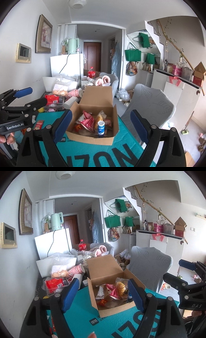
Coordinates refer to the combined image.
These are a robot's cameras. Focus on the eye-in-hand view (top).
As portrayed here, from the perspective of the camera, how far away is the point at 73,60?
106.3cm

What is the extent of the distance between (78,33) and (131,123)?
3025 mm

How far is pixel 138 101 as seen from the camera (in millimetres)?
631

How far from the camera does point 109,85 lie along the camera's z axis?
746mm

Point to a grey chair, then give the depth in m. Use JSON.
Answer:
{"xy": [152, 106], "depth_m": 0.498}

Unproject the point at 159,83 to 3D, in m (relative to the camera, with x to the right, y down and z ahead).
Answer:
(1.218, -0.097, 1.338)

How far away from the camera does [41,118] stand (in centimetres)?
44.5

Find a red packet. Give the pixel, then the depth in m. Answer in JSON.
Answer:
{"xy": [38, 124], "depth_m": 0.375}

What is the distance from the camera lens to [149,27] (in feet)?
3.431

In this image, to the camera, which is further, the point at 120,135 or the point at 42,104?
the point at 120,135

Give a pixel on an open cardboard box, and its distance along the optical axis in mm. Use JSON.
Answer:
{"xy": [90, 138], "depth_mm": 297}

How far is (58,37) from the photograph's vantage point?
1309 mm

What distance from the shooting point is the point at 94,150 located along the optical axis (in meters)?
0.296

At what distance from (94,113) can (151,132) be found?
504 mm

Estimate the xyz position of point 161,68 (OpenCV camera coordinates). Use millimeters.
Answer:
(1405, -448, 1423)

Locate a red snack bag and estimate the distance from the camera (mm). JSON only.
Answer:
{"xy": [88, 121], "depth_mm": 375}

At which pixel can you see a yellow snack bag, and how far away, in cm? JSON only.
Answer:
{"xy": [99, 117], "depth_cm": 40.1}

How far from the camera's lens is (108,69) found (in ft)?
10.822

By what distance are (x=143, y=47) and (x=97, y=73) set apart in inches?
68.40

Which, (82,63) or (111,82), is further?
(82,63)

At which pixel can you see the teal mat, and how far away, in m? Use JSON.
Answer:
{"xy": [90, 151], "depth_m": 0.288}

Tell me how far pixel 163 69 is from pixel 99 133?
5.626 ft

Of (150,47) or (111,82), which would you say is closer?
(111,82)
